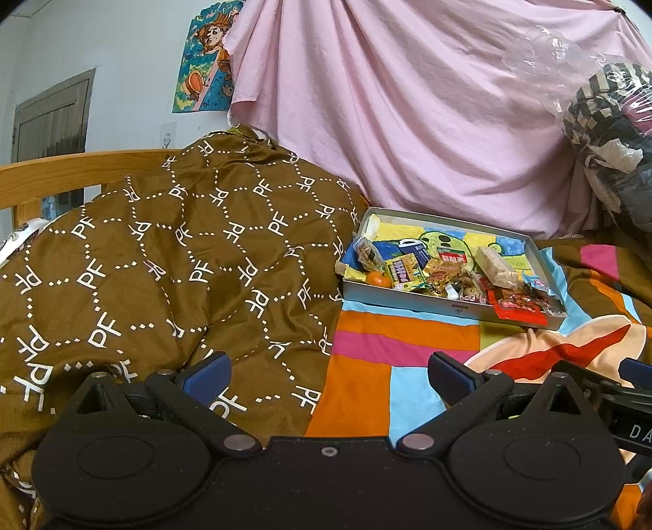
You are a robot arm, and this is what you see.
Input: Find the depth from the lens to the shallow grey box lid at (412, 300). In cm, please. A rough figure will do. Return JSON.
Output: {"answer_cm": 41}
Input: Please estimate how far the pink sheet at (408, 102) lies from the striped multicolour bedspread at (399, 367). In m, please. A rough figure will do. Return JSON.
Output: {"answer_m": 0.57}
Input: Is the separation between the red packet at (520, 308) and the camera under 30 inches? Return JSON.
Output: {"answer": true}
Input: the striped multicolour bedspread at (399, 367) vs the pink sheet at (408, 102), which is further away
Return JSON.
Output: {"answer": "pink sheet"}
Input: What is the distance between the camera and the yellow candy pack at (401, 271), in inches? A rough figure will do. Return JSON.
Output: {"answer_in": 18}
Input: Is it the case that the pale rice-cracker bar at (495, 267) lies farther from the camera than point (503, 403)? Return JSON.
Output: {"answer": true}
